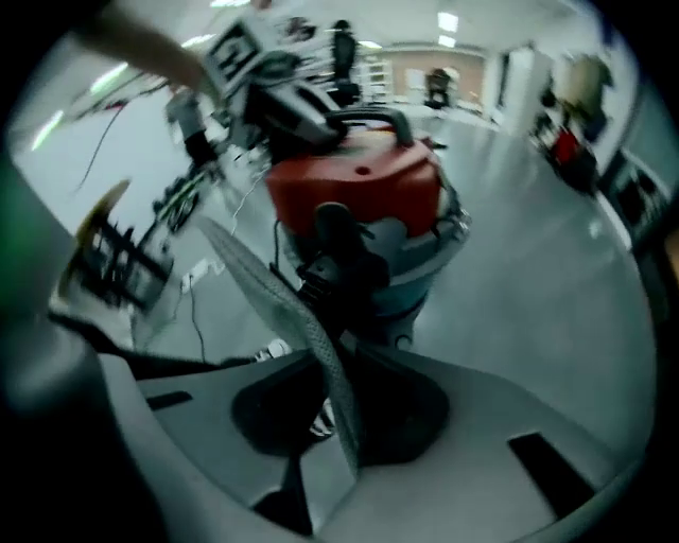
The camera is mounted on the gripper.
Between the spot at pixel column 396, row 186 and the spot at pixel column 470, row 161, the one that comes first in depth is the spot at pixel column 396, row 186.
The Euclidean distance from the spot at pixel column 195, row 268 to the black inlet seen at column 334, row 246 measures forty-five inches.
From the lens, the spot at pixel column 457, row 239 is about seven inches away.
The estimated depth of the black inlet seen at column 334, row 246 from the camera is five inches.
